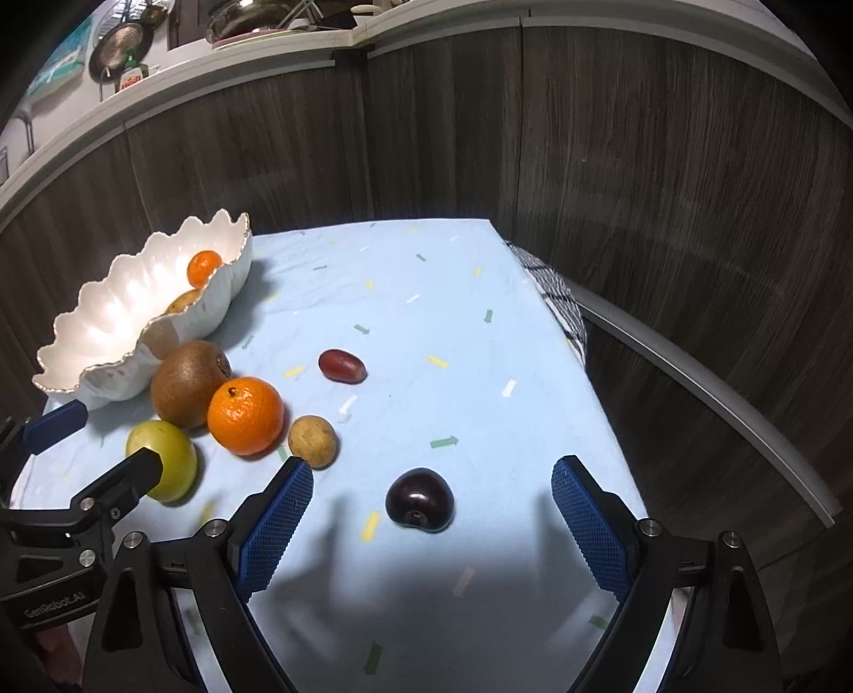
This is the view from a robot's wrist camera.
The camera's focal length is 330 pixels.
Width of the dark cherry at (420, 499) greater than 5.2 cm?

No

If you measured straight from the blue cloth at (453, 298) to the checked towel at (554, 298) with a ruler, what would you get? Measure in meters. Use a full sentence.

In the real scene, the blue cloth at (453, 298) and the checked towel at (554, 298) are separated by 0.09 m, point to point.

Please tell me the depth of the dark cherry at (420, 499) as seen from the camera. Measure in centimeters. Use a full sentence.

In camera coordinates, the dark cherry at (420, 499) has a depth of 13 cm.

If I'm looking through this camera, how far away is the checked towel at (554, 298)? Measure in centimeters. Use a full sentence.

From where the picture was taken, the checked towel at (554, 298) is about 26 cm away.

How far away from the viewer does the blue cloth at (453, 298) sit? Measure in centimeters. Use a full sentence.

The camera sees the blue cloth at (453, 298) at a depth of 26 cm.

